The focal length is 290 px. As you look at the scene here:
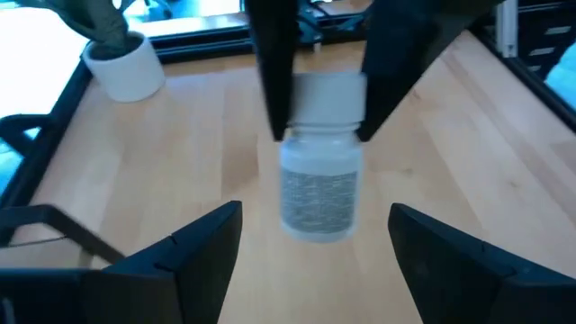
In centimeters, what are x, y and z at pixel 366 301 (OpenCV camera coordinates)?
(7.5, 13.4, 28.4)

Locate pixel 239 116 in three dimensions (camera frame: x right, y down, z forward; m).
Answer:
(-0.079, -0.074, 0.453)

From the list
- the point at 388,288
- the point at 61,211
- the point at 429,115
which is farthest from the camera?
the point at 429,115

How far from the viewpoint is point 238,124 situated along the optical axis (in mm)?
442

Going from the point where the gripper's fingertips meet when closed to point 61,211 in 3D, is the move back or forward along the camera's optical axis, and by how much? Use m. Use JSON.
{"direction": "forward", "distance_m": 0.045}

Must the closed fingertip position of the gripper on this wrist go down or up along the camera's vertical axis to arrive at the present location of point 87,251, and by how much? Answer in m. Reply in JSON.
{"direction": "down", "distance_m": 0.033}

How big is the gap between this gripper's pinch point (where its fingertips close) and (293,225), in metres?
0.028

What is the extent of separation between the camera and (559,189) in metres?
0.364

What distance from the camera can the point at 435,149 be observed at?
40.9cm

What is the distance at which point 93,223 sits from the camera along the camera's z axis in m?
0.341

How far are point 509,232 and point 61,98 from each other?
63.9cm

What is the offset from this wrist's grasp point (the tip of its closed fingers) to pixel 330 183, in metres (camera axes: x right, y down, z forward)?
(0.007, -0.011, 0.014)

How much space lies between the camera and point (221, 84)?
504 mm

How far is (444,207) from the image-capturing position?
1.148 ft

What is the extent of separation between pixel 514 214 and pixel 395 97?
323 mm

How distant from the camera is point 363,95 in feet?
0.392

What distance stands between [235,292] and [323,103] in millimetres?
244

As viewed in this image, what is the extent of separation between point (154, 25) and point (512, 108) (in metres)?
0.670

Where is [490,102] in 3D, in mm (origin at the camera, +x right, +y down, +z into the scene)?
(330, -102, 474)

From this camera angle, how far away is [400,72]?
0.117 m

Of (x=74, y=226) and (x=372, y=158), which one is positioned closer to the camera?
(x=74, y=226)

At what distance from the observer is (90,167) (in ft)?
1.284

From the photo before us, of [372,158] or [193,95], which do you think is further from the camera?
[193,95]

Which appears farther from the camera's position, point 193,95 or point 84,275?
point 193,95

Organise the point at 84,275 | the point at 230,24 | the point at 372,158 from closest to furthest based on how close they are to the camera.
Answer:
the point at 84,275 < the point at 372,158 < the point at 230,24

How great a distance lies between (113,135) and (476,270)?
1.571ft

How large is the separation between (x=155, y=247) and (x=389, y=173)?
356 millimetres
